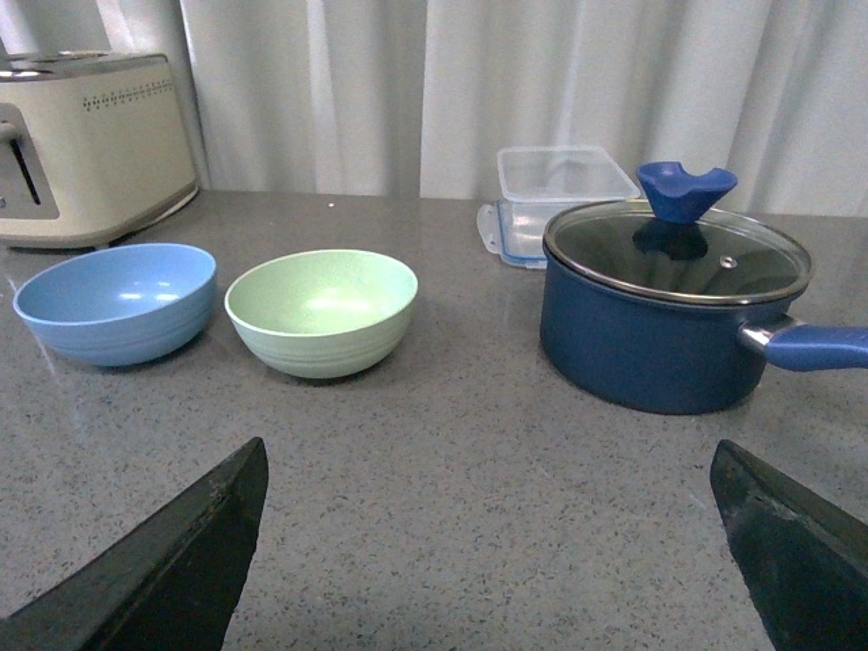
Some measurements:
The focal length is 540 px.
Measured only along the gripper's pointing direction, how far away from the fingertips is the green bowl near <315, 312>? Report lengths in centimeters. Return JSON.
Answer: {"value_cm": 29.8}
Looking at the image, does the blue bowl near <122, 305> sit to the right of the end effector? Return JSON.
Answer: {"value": false}
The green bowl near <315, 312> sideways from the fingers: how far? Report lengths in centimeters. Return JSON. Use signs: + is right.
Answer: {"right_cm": -10.2}
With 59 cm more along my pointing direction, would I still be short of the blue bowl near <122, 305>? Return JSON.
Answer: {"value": false}
